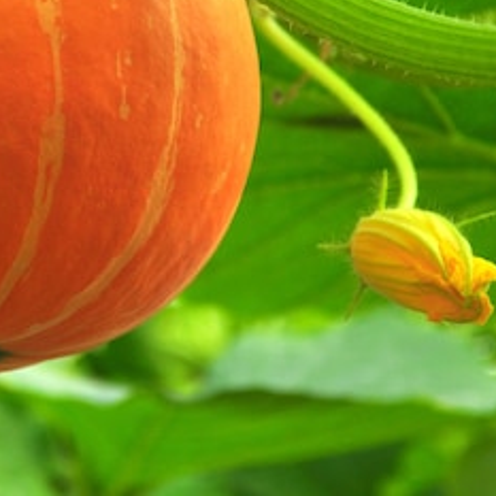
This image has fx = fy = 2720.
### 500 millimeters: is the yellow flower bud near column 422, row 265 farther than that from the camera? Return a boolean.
true

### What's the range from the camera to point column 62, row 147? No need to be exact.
713 millimeters

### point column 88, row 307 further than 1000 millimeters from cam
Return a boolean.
false

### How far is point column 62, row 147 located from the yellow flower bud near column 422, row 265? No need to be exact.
109 millimeters

